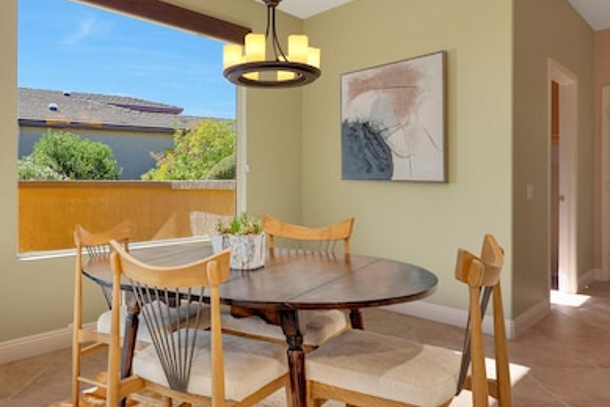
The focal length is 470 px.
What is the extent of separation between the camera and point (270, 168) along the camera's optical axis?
4398mm

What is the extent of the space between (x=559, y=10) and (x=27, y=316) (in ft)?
15.8

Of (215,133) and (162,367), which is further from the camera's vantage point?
(215,133)

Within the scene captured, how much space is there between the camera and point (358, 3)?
4189 millimetres

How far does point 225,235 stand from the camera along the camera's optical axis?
6.60ft

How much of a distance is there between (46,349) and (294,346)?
2117 millimetres

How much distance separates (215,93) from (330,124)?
1.13 metres

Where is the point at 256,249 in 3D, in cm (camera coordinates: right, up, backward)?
(-21, -20, -198)

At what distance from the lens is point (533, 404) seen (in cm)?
245

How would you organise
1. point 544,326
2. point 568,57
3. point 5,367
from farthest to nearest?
point 568,57 > point 544,326 > point 5,367

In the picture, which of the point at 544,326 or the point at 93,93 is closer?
the point at 93,93

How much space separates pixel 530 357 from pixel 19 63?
12.2 feet

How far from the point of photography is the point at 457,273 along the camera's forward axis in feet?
4.68

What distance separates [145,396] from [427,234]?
244 centimetres

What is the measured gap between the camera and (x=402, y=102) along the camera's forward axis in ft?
12.7

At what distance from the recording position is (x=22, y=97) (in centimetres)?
281

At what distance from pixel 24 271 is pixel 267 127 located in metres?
2.37

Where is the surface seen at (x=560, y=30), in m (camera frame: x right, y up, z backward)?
(2.24, 1.53, -4.27)

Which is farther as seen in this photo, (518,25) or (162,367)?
(518,25)

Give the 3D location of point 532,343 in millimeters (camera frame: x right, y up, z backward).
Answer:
(1550, -961, -3366)

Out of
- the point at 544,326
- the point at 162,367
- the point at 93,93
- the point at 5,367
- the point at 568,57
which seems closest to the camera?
the point at 162,367

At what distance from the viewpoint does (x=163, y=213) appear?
144 inches

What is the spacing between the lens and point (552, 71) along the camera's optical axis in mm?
4205
